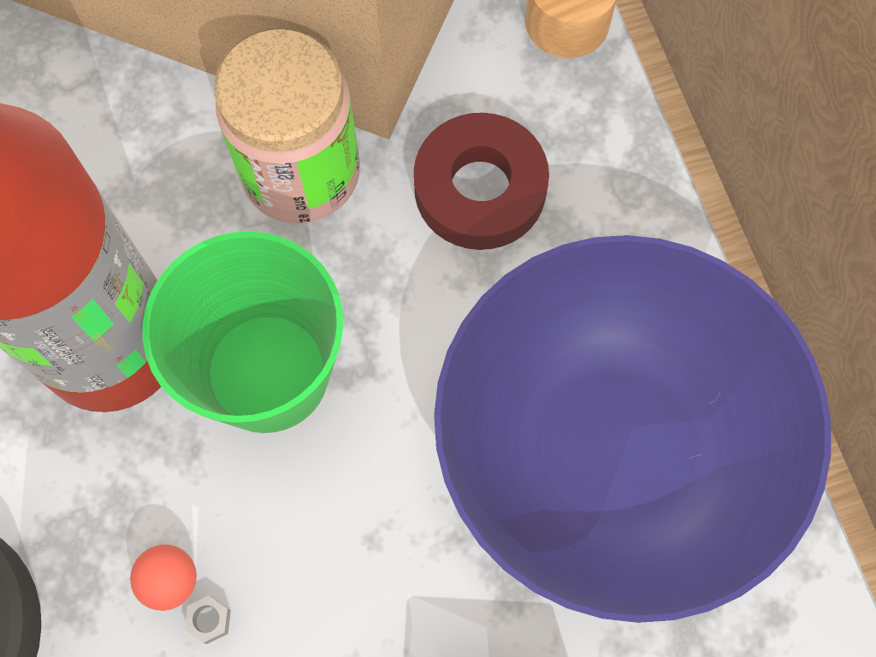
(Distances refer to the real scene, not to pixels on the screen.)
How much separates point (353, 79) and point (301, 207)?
70 millimetres

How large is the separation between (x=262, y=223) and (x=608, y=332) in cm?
19.4

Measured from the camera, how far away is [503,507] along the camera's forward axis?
0.580 metres

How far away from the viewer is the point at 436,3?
65.3 cm

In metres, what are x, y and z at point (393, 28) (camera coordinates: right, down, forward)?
(-0.022, -0.145, 0.583)

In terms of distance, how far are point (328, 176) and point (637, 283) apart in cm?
16.3

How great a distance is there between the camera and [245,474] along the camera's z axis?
0.608 m

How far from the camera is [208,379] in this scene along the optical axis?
0.616m

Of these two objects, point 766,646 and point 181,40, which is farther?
point 181,40

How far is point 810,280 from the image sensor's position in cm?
137.0

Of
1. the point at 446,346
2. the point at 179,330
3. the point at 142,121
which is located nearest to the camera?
the point at 179,330

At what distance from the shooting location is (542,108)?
671 millimetres

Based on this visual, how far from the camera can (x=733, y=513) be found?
58.2cm

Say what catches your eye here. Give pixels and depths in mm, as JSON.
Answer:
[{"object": "cup", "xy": [245, 330], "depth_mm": 627}, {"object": "nut", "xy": [195, 612], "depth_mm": 579}]

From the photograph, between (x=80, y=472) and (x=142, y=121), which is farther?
(x=142, y=121)

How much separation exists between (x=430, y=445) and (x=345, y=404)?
4.9 cm

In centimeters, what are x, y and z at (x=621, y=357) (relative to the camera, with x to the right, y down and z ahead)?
(9.4, 1.5, 62.0)

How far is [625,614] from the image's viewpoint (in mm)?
530
